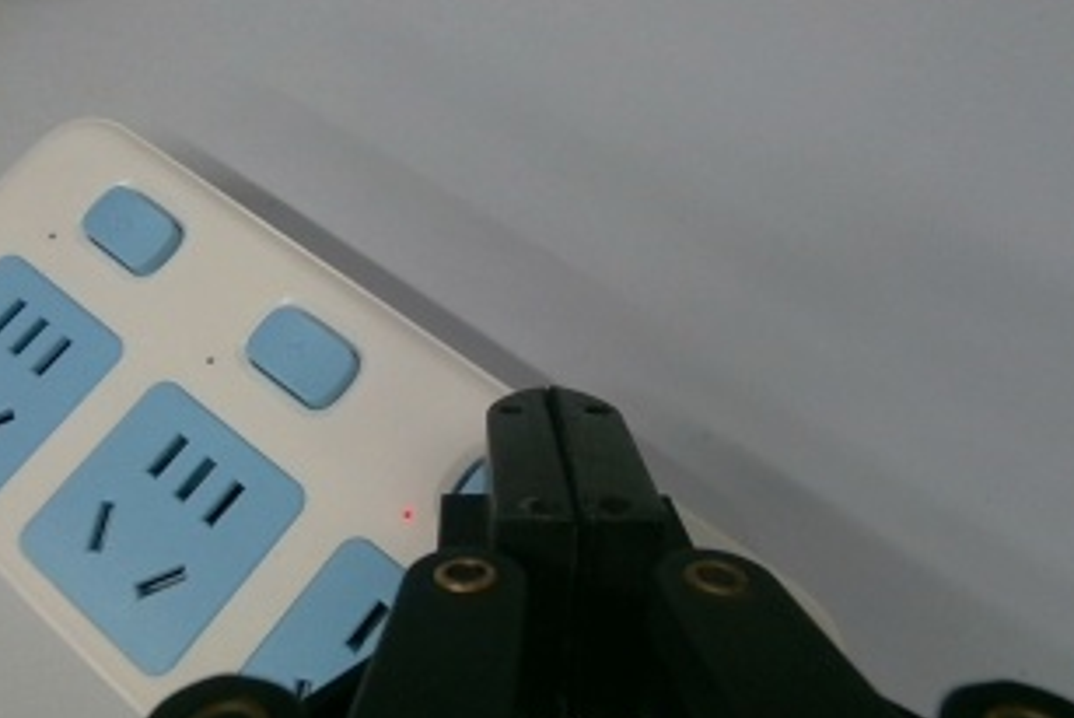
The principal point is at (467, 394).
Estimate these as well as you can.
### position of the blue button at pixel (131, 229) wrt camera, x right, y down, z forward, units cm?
(-5.8, -2.9, 13.2)

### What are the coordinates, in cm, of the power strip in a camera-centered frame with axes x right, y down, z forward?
(-4.6, 0.4, 12.0)

